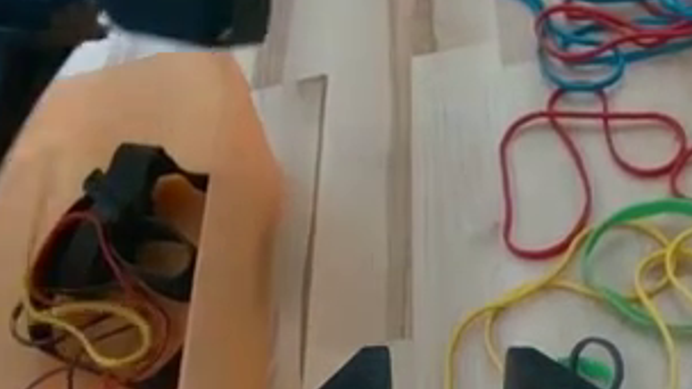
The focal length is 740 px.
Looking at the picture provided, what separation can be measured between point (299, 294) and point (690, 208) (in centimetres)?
15.7

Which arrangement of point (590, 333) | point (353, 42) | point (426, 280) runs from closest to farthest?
1. point (590, 333)
2. point (426, 280)
3. point (353, 42)

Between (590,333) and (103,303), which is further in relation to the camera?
(103,303)

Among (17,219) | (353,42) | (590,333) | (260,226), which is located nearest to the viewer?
(590,333)

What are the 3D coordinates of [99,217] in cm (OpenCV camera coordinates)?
(-11.0, 1.1, 33.6)

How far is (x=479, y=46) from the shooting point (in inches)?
14.17

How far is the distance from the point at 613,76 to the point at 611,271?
0.320 feet

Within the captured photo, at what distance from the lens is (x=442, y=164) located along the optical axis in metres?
0.324

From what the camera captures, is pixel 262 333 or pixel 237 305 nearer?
pixel 237 305

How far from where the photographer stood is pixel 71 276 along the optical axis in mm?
332

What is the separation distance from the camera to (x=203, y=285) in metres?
0.245

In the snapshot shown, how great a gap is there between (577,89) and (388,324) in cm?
13.4

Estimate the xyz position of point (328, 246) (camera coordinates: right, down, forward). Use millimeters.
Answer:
(-7, 23, 317)

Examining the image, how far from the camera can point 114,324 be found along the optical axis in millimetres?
317

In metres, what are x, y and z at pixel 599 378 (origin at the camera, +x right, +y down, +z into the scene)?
(0.087, 0.063, 0.245)

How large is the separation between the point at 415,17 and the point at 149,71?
14.1 cm

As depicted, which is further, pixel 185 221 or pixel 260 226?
pixel 185 221

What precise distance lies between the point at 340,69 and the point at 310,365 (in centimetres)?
16.2

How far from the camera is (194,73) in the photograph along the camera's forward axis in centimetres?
32.2

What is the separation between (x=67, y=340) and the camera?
314 millimetres

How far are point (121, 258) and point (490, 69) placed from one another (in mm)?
188

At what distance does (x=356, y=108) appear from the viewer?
0.361 m

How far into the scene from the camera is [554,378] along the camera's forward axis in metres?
0.090
